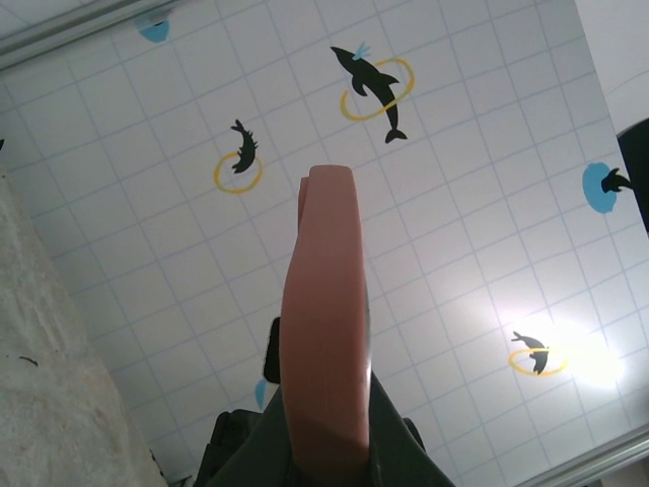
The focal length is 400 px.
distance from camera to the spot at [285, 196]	662 millimeters
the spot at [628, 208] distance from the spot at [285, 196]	626 millimeters
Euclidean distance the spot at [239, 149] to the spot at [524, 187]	498 millimeters
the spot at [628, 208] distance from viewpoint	722 millimeters
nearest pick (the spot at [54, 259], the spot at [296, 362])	The spot at [296, 362]
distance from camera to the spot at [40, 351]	473 millimeters
